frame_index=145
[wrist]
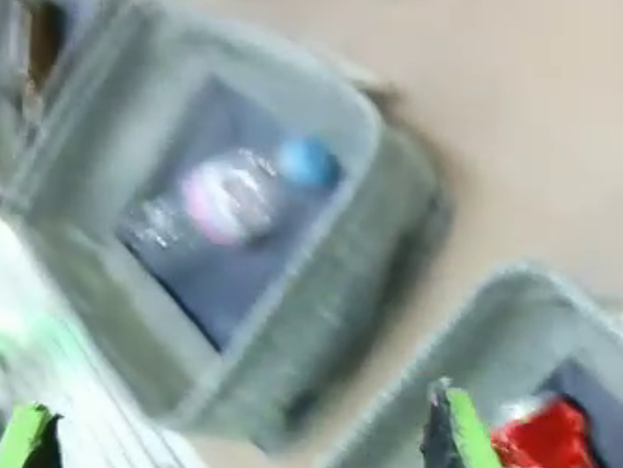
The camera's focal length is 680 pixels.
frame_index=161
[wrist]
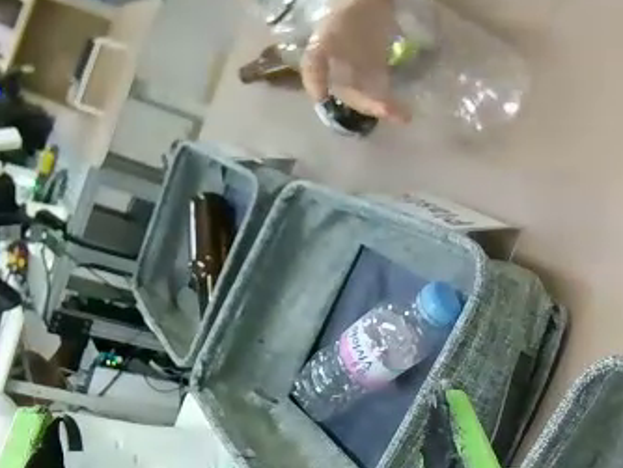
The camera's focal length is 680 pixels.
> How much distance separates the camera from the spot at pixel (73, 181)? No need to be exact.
214 cm
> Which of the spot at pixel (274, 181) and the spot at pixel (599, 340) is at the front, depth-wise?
The spot at pixel (599, 340)
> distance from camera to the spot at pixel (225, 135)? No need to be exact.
98 cm
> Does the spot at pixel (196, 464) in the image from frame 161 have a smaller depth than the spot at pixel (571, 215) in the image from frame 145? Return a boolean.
False
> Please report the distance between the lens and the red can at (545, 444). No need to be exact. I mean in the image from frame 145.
31 cm
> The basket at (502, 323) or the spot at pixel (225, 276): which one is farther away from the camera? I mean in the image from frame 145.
The spot at pixel (225, 276)
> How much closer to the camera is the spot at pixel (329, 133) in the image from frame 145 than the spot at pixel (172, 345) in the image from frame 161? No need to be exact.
28 cm
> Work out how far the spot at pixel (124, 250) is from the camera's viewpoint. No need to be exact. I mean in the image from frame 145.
56 cm
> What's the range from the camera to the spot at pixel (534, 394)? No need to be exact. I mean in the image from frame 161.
42 cm
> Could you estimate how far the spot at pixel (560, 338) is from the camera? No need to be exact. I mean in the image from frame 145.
34 cm
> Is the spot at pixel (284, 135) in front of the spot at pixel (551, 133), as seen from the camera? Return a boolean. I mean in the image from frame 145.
False
